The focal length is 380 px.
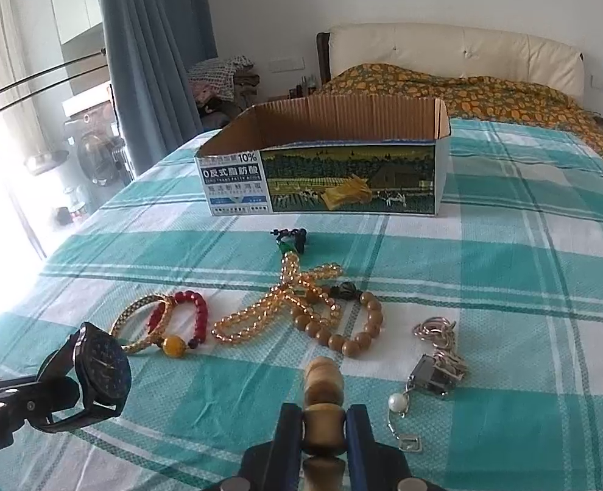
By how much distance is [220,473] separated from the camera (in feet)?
0.604

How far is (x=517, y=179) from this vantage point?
451 millimetres

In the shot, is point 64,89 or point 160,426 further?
point 64,89

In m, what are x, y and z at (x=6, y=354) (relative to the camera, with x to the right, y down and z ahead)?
(-0.327, 0.099, 0.304)

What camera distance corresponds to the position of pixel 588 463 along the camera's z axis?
141 millimetres

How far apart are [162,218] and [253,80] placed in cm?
229.4

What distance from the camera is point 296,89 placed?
254.0 cm

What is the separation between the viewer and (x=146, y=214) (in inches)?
20.35

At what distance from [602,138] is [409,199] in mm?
1850

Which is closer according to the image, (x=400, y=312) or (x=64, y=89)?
(x=400, y=312)

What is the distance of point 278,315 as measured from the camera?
29.2 centimetres

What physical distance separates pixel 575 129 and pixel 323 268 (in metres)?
1.985

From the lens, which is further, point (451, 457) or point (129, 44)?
point (129, 44)

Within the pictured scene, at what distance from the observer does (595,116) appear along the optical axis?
1.853 metres

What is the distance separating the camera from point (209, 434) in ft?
0.681

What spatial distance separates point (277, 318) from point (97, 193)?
279.0 cm

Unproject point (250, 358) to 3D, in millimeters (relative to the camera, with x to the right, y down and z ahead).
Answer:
(-37, 80, 258)

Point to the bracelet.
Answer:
(323, 442)
